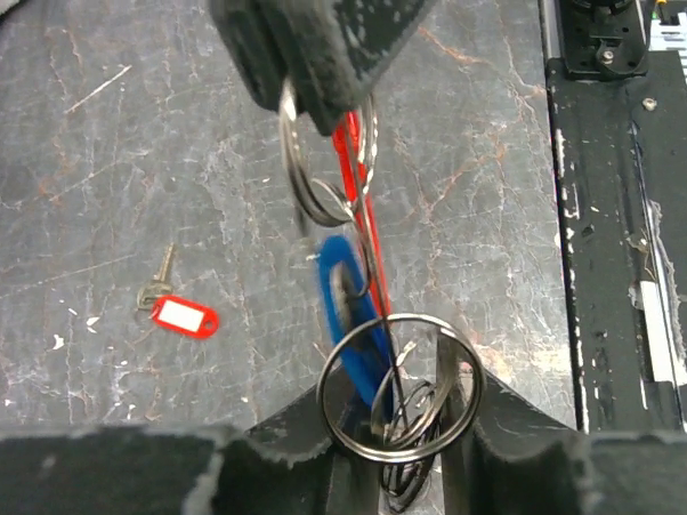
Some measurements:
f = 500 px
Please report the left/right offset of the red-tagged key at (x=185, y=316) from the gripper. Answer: 15.6 centimetres left
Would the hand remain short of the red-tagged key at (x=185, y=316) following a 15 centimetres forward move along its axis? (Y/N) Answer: N
